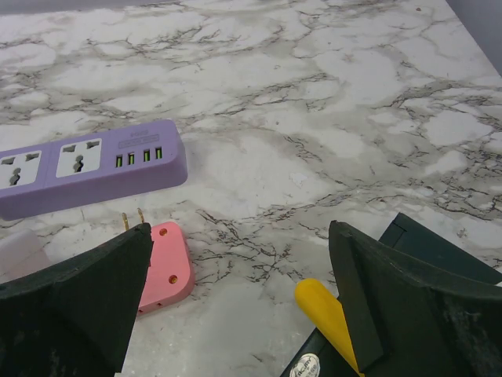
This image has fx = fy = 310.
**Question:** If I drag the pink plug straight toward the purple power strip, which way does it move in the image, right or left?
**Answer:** left

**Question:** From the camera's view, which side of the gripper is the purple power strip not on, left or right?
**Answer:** right

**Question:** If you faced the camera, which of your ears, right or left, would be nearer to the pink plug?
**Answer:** right

